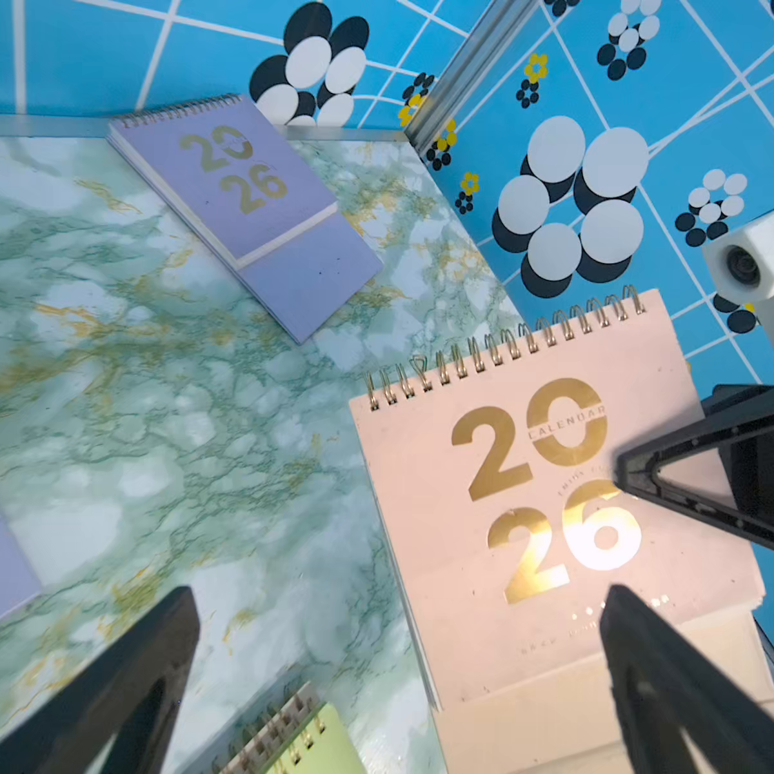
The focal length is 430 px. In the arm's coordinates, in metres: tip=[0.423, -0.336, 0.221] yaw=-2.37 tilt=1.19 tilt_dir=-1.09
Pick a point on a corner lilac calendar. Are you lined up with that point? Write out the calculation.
Corner lilac calendar: at (218, 162)
Where the gripper would land if it went straight down: (170, 662)
Offset right in the picture: about -0.064 m (measured parallel to the ground, though from here the point appears right of the landing spot)
Offset up in the picture: about 0.336 m
Picture right, in the arm's axes = (cos(yaw), sin(yaw)) = (cos(-2.37), sin(-2.37)) = (-0.717, -0.697)
Picture up, in the arm's axes = (-sin(yaw), cos(yaw)) = (0.697, -0.717)
Move = offset right * picture right + offset up * picture up = -0.064 * (-0.717, -0.697) + 0.336 * (0.697, -0.717) = (0.280, -0.196) m
Goal = tip + move = (0.423, -0.336) + (0.280, -0.196) = (0.703, -0.532) m
Distance to move = sqrt(0.280^2 + (-0.196)^2) = 0.342 m
Lined up (within 0.02 m)? 0.342 >= 0.02, so no
